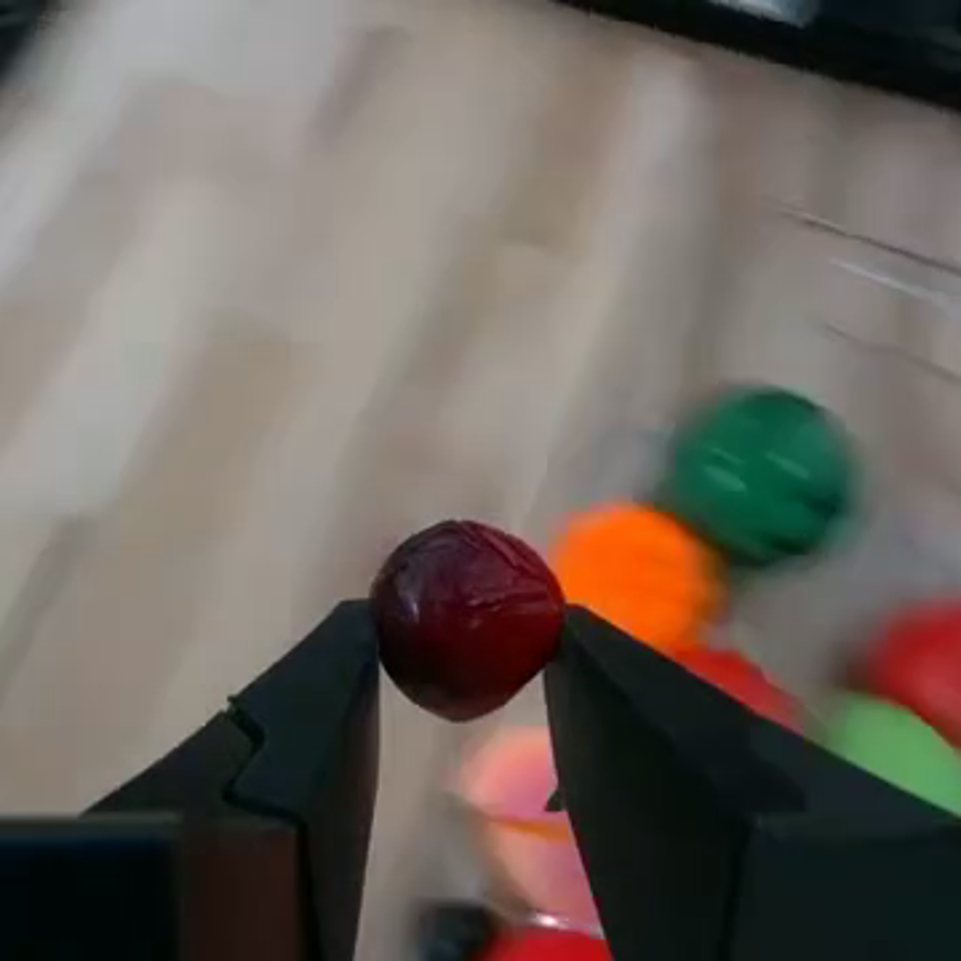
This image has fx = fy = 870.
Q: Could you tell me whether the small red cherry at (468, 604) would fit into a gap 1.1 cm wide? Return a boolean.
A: false
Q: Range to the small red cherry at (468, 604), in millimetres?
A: 95 mm
